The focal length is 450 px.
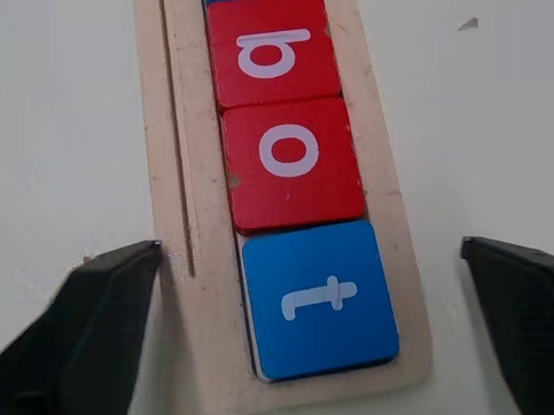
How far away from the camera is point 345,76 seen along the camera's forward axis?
0.123m

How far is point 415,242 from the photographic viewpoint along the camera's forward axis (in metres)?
0.115

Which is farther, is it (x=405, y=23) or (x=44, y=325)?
(x=405, y=23)

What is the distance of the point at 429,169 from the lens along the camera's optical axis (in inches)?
4.87

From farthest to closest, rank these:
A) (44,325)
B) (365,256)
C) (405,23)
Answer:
(405,23), (365,256), (44,325)

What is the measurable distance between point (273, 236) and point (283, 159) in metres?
0.019

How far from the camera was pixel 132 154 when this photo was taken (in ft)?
0.400

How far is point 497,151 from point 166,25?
0.098 m

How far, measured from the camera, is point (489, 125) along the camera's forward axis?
0.129m

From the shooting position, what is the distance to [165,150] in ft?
0.380

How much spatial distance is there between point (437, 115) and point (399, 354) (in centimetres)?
6.7

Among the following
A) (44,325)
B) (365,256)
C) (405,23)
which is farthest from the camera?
(405,23)

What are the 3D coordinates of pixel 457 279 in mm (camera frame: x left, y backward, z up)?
(-45, -113, -18)

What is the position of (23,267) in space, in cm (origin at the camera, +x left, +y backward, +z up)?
(6.6, -11.6, -1.6)

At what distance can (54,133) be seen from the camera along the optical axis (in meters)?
0.124

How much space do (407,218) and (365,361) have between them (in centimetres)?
3.9

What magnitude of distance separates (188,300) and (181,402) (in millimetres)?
23

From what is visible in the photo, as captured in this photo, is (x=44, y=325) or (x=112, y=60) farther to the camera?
(x=112, y=60)

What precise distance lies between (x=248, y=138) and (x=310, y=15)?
3.8 cm

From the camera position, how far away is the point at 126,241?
11.6 centimetres

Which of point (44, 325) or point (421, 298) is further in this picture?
point (421, 298)

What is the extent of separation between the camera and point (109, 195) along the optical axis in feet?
0.392

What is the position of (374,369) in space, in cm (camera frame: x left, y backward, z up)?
(-2.2, -10.1, -3.6)
